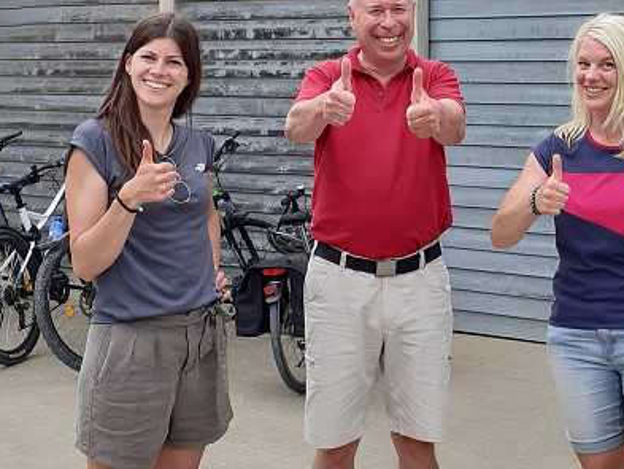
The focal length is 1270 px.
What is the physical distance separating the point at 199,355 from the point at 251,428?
266 centimetres

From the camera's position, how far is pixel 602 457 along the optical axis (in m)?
3.32

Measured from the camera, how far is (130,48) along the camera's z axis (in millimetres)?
3231

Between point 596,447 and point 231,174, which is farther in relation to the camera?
point 231,174

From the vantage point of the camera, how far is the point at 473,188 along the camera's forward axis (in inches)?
301

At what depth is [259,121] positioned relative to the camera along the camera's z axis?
27.6ft

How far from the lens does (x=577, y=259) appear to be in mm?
3262

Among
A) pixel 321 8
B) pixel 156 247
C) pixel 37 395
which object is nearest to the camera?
pixel 156 247

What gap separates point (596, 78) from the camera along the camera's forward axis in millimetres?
3209

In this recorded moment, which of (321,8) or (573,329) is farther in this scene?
(321,8)

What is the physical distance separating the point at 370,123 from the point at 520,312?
414 centimetres

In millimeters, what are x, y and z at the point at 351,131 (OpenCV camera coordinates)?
(110, -285, 3503)

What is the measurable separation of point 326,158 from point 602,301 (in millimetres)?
869

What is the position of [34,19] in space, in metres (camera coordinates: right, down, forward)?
(-2.09, -1.62, 9.68)

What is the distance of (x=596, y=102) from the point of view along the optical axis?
3.21 metres

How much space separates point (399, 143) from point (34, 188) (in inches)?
259

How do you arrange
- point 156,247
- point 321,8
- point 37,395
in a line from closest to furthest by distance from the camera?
point 156,247
point 37,395
point 321,8

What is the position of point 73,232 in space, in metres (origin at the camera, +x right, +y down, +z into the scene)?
(-0.57, 0.00, 3.09)

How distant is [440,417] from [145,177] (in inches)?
45.7

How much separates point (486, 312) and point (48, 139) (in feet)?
12.7

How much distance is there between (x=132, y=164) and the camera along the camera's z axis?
3.13 metres

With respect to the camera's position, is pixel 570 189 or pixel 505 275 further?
pixel 505 275

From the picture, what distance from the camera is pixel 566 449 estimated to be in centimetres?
542
